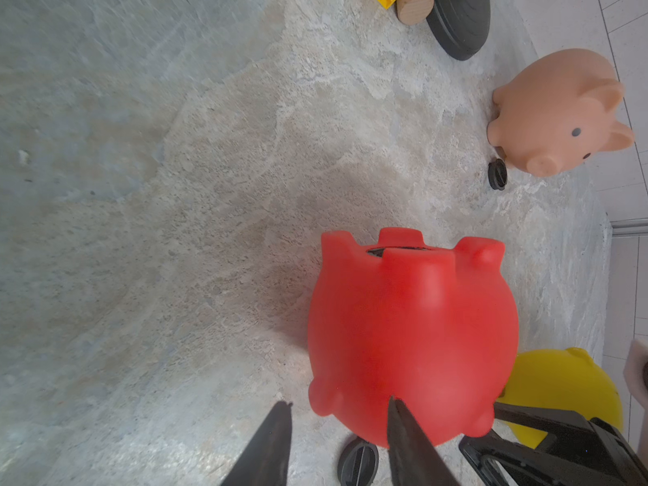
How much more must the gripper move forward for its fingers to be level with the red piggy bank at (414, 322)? The red piggy bank at (414, 322) is 2.0 centimeters ahead.
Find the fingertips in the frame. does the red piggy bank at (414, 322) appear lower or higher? The red piggy bank at (414, 322) is higher in the frame.
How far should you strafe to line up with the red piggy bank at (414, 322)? Estimate: 2.8 centimeters right.
